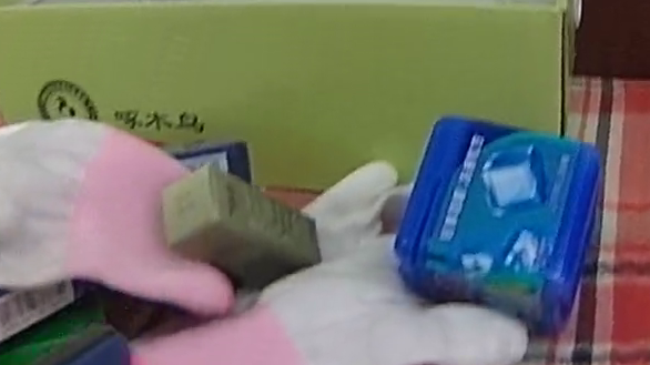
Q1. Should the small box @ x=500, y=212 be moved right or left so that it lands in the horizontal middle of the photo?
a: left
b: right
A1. a: left

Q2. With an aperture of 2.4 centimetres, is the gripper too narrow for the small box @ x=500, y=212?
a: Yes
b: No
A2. a: Yes

